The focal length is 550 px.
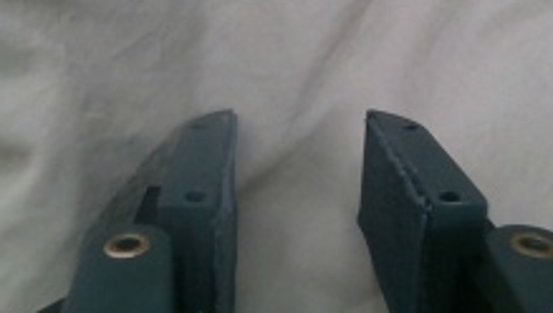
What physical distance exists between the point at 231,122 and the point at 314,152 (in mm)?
36

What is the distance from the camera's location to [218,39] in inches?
5.66

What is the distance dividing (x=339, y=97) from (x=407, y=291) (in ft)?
0.242

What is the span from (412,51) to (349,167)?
46 millimetres

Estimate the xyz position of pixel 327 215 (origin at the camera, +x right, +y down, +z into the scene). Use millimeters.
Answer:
(11, 13, 127)

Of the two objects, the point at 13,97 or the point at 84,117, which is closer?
the point at 13,97

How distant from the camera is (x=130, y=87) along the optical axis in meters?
0.120

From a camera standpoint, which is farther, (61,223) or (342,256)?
(342,256)

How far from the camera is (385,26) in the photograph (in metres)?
0.161

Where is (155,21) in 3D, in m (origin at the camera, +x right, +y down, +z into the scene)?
(-0.030, -0.034, 0.132)

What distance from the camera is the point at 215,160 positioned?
8.8 centimetres

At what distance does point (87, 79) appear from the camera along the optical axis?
0.126 metres

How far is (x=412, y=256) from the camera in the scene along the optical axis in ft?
0.264

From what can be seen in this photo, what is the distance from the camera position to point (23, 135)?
0.310 ft

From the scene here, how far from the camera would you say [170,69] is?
13.2 centimetres

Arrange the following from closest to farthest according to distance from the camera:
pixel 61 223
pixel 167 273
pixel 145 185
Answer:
pixel 167 273
pixel 61 223
pixel 145 185

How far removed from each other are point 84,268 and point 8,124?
0.139 ft

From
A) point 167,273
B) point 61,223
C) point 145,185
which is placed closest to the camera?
point 167,273

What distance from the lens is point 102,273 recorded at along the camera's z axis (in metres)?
0.065

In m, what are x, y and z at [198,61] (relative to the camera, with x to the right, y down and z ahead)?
(-0.020, -0.025, 0.139)

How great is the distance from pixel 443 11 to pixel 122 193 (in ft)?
0.362

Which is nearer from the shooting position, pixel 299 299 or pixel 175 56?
pixel 299 299

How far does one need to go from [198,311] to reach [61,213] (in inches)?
1.32
